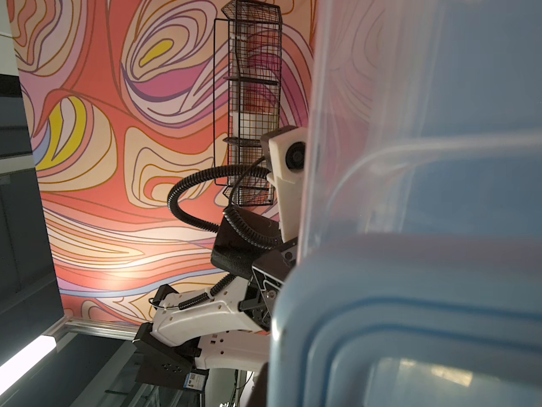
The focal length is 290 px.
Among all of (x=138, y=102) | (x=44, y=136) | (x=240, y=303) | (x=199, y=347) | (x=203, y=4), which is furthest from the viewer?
(x=44, y=136)

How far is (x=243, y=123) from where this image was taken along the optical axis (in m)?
0.702

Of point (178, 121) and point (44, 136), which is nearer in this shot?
point (178, 121)

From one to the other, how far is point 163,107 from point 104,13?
230 mm

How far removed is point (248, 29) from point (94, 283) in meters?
0.825

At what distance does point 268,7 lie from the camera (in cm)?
62.5

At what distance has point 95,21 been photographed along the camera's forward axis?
29.32 inches

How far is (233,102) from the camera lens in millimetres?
709

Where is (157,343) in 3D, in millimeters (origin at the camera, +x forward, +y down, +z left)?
(455, 203, 173)

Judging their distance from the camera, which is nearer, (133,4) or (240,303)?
(240,303)

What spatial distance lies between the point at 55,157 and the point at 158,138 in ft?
0.998

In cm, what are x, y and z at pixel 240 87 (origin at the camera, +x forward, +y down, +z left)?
(68.6, -25.0, 6.8)

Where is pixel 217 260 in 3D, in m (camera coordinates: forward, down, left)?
(0.311, 0.058, 0.055)

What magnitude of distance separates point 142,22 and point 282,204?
711 mm

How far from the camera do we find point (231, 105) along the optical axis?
0.709 meters

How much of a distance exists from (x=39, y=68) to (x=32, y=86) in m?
0.051

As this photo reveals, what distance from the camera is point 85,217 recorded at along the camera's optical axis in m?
0.890

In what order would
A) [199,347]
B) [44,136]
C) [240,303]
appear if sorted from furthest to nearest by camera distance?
[44,136] > [199,347] > [240,303]

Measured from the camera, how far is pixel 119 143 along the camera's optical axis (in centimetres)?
81.2

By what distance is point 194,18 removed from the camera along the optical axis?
0.704m

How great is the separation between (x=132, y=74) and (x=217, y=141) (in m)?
0.253

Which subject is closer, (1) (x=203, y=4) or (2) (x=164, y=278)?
(1) (x=203, y=4)

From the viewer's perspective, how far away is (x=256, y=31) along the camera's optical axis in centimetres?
67.1
